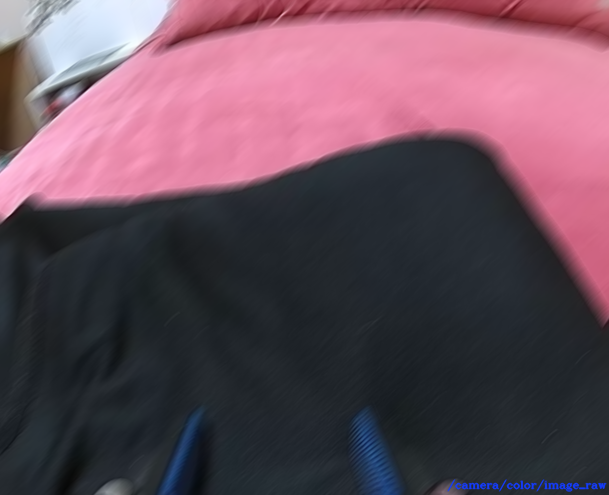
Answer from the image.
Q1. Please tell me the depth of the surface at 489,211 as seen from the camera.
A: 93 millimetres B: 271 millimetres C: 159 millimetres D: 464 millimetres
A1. C: 159 millimetres

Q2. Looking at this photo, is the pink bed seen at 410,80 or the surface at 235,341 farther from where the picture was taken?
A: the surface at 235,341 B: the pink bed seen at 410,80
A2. B: the pink bed seen at 410,80

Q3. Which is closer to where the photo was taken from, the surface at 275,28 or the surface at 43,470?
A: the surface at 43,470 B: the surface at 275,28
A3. A: the surface at 43,470

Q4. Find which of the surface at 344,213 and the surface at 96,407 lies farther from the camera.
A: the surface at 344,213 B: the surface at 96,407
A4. A: the surface at 344,213

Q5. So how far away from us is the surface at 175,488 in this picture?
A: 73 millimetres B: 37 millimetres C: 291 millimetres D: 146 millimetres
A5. A: 73 millimetres

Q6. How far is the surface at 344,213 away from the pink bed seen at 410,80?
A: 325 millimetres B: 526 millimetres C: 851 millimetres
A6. A: 325 millimetres

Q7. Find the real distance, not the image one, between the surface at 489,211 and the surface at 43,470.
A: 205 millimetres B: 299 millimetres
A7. A: 205 millimetres

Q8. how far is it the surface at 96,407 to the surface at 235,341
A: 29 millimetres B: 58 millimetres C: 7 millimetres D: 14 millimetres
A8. B: 58 millimetres

